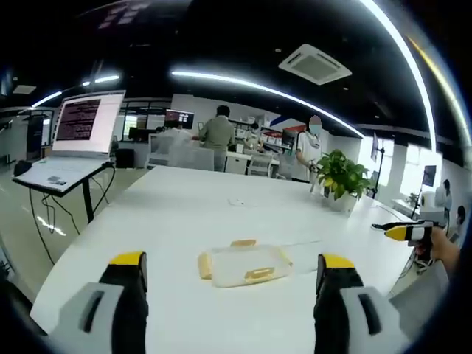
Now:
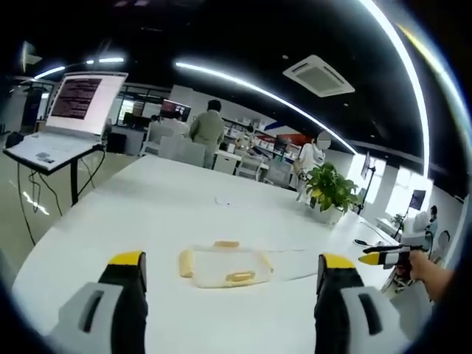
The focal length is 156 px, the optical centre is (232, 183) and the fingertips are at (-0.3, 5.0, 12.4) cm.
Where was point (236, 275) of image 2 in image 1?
[255, 272]
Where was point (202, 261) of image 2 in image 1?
[220, 261]
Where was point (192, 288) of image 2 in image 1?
[212, 288]
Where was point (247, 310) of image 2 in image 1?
[268, 305]
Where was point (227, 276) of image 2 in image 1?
[246, 273]
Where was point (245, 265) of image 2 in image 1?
[264, 261]
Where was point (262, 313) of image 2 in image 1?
[283, 307]
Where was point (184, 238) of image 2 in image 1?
[200, 242]
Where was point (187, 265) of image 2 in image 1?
[207, 267]
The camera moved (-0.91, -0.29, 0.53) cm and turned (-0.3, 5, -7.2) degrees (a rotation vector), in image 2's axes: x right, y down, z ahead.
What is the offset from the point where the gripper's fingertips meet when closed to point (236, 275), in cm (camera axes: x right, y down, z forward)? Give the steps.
Same point in image 1: (255, 272)
Lens distortion: too large to triangulate
Depth ≈ 24.7 cm
Right of the camera ≈ 0.6 cm
Down from the camera ≈ 16.7 cm
Offset = (right, down, depth) - fingertips = (0.6, 16.7, 24.7) - (-0.3, 5.0, 12.4) = (0.9, 11.7, 12.3) cm
Is that point where the fingertips would close? no
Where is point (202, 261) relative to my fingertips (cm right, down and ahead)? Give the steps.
Same point in image 1: (220, 261)
Lens distortion: small
Corrected for the turn = (220, 261) rotated by (0.3, -5, 7.2) degrees = (196, 258)
Parallax in x = 196 - 202 = -6 px, too small to triangulate
Depth ≈ 29.4 cm
Right of the camera ≈ -6.3 cm
Down from the camera ≈ 16.3 cm
Offset = (right, down, depth) - fingertips = (-6.3, 16.3, 29.4) - (-0.3, 5.0, 12.4) = (-6.0, 11.3, 17.0) cm
Is that point where the fingertips would close? no
